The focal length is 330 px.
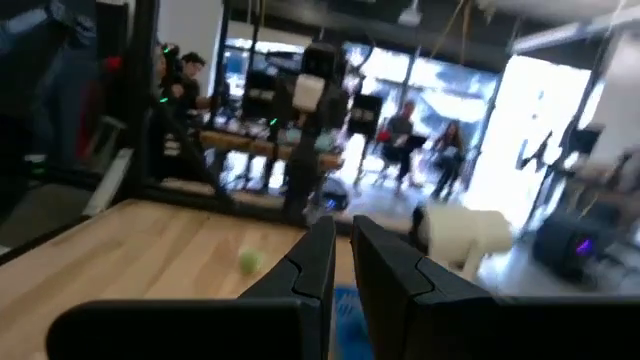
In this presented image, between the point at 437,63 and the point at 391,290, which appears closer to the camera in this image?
the point at 391,290

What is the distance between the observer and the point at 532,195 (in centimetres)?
370.8

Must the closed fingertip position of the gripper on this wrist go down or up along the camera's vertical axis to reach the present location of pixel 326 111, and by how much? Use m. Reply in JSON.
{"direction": "up", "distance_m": 0.094}

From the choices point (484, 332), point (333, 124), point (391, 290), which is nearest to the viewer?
point (484, 332)

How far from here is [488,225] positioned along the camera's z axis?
0.557 metres

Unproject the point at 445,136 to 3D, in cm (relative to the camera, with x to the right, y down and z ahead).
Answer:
(156.2, -49.7, 398.9)

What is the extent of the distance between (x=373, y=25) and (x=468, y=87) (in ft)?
4.433

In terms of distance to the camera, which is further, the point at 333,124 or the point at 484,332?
the point at 333,124

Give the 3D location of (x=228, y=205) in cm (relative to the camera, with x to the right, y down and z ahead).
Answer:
(-19.8, 6.3, 71.9)

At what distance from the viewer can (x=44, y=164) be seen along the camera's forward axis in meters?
0.712

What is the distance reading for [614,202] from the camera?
297.9 cm

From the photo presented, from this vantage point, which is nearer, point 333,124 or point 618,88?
point 333,124

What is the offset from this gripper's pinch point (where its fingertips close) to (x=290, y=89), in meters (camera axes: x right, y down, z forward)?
(-0.046, -0.130, 0.305)

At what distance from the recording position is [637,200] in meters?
2.780

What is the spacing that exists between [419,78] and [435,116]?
0.497 metres

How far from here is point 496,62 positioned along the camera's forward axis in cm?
381.0

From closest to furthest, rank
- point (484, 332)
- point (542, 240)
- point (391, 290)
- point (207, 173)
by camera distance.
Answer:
point (484, 332) < point (391, 290) < point (207, 173) < point (542, 240)

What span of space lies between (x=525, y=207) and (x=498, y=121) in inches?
41.36

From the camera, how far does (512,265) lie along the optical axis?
2892 mm

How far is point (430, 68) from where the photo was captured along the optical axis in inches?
151.27

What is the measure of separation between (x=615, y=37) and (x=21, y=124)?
479.3 cm

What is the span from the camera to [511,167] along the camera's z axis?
3921mm

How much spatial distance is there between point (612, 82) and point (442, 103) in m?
1.730

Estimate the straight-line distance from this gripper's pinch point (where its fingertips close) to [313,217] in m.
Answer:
0.634

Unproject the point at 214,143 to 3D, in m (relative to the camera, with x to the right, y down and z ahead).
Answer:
(-0.537, -0.173, 1.682)

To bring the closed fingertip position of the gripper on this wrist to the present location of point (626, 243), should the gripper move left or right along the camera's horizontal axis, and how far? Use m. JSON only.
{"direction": "right", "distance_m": 2.473}

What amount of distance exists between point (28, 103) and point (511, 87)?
14.058 ft
